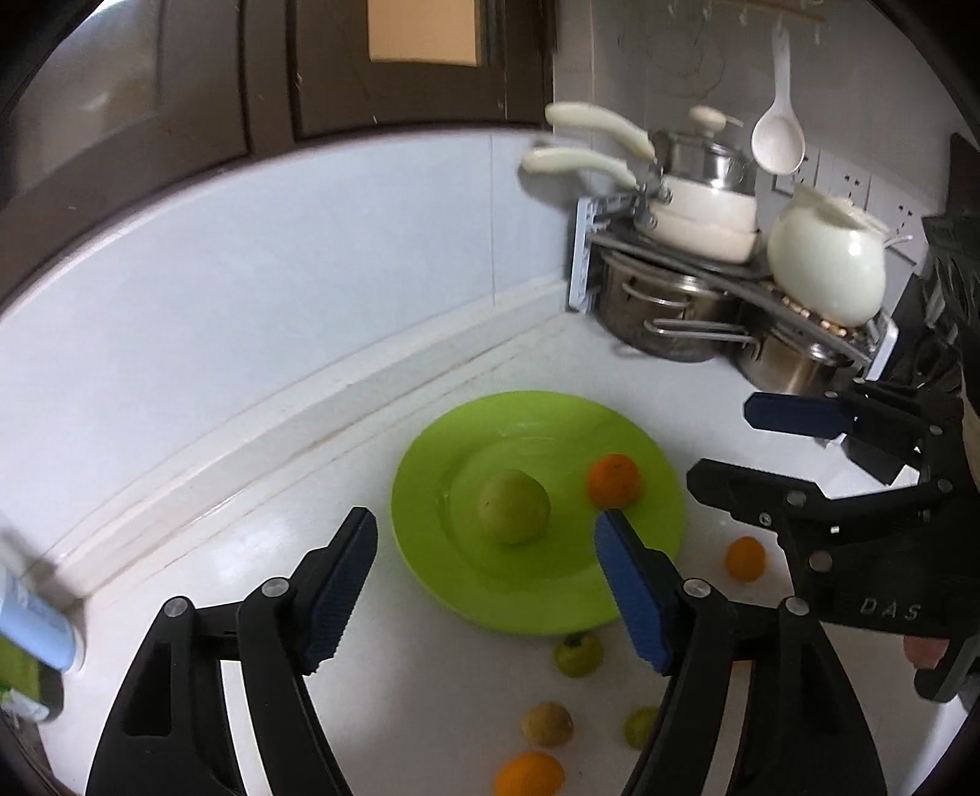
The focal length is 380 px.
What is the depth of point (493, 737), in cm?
15.9
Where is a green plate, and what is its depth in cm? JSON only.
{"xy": [546, 584], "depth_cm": 22.8}
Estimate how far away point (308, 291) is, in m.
0.274
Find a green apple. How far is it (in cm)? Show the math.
Pixel: (512, 501)
Edges: (513, 469), (513, 544)
Size in pixels = 544 - 469 = 75 px
Actual size ≈ 4.9 cm
Distance = focal length * actual size / size in pixels = 380 * 4.9 / 75 = 24.8 cm
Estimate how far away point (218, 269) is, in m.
0.209
